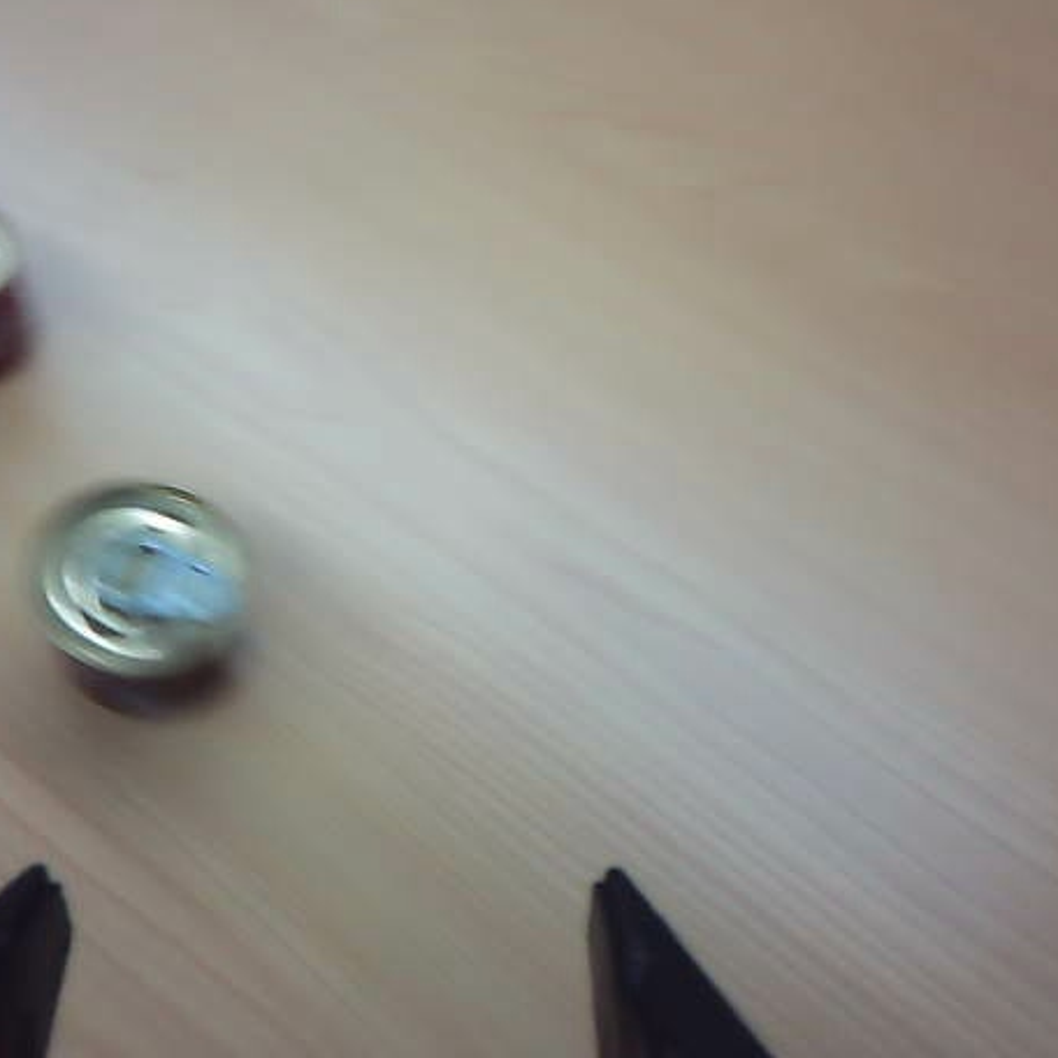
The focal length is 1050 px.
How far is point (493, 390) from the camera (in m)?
0.363
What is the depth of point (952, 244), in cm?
42.9
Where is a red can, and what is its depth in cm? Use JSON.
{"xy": [145, 592], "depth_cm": 26.4}
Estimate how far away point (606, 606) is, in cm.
32.2
